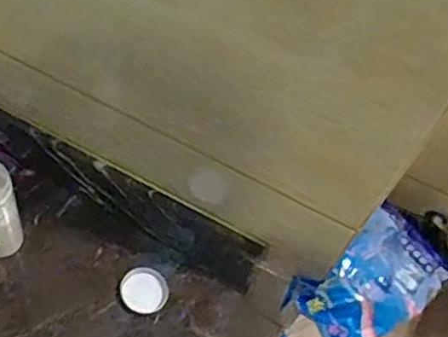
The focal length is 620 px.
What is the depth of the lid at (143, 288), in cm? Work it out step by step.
Edges: (118, 292), (169, 292)
True span ≈ 6.6 cm
Apparent span = 169 - 118 = 51 px
Distance = focal length * true span / apparent span = 620 * 6.6 / 51 = 80.2 cm
